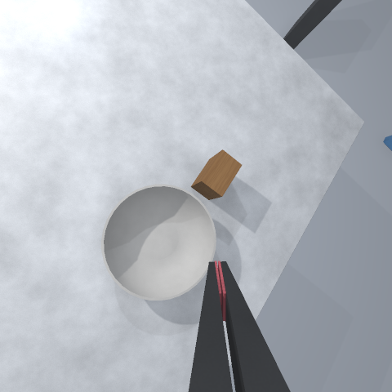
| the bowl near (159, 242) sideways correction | Left by 69 millimetres |
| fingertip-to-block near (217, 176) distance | 217 millimetres |
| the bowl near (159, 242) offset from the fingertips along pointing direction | 209 millimetres |
